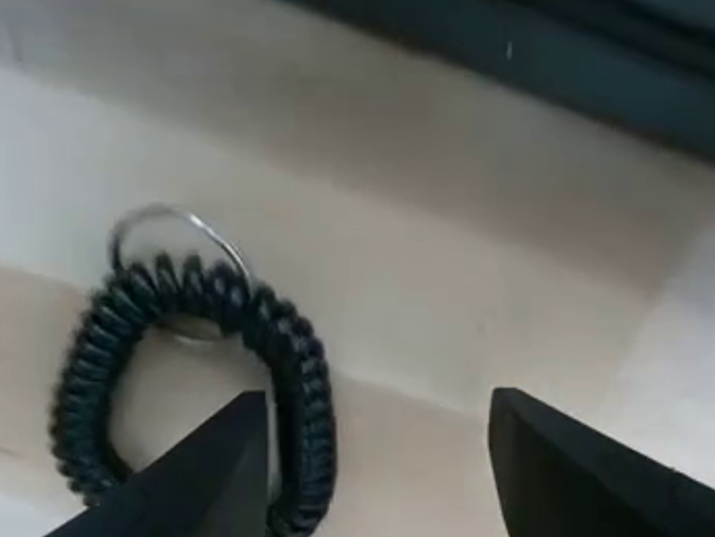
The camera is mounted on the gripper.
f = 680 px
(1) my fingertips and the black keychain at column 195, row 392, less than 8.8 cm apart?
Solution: Yes.
